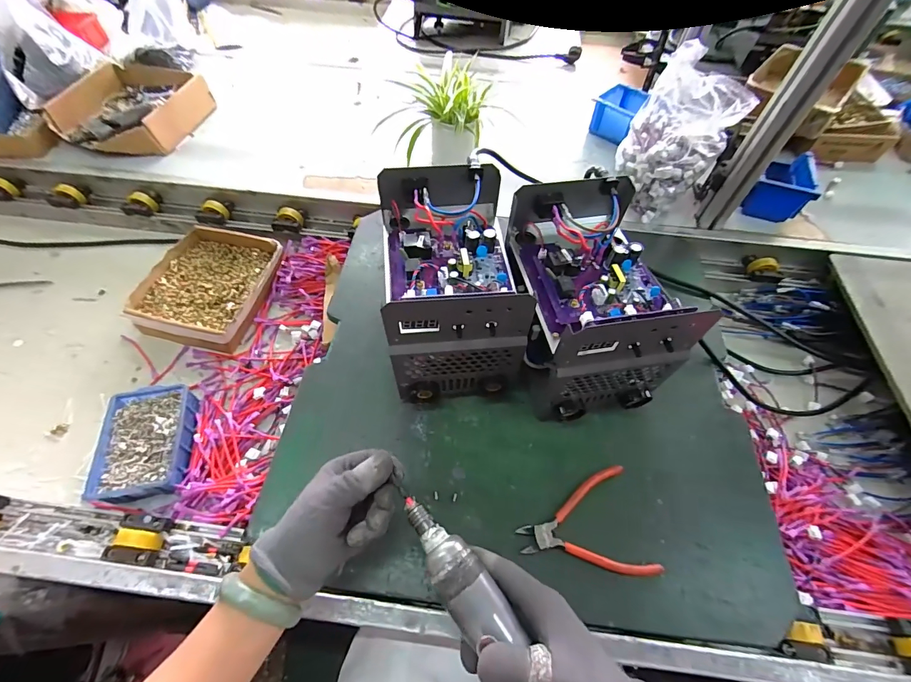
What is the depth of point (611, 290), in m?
0.42
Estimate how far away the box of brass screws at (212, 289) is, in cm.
69.7
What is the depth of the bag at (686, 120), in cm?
68.9
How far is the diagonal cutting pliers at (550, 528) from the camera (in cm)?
43.6
